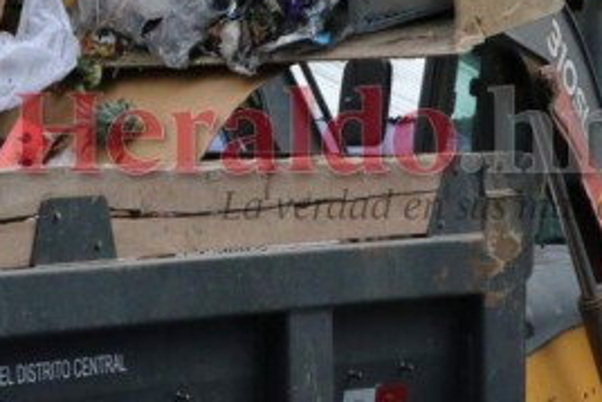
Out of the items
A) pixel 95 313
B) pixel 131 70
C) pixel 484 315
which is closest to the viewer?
pixel 95 313

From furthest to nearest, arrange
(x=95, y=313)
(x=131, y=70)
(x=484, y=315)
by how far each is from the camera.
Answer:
(x=131, y=70) > (x=484, y=315) > (x=95, y=313)

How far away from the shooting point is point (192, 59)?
33.2ft

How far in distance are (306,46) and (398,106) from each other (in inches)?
83.1

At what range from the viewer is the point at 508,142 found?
1066 cm

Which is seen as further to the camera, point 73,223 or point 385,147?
point 385,147

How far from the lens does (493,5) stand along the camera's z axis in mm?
9626

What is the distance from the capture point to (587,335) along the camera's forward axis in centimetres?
1065

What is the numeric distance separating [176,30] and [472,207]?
1.66 metres

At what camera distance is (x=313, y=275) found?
794cm

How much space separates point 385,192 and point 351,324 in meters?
0.27

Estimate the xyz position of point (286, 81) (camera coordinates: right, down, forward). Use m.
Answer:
(-0.04, -0.29, 11.40)

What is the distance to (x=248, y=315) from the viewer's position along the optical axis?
778cm

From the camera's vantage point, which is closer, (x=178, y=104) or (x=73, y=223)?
(x=73, y=223)

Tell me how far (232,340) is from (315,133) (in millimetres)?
4009

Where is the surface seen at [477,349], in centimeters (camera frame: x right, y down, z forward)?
(33, 28, 863)

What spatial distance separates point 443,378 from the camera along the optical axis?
28.3ft

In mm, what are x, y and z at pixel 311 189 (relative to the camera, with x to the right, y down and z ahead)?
(18, -20, 8126)

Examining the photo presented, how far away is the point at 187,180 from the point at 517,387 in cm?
126

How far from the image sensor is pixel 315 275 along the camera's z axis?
795 centimetres

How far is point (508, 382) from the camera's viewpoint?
871cm

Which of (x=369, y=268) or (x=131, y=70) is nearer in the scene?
(x=369, y=268)

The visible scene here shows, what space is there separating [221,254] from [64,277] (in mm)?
593
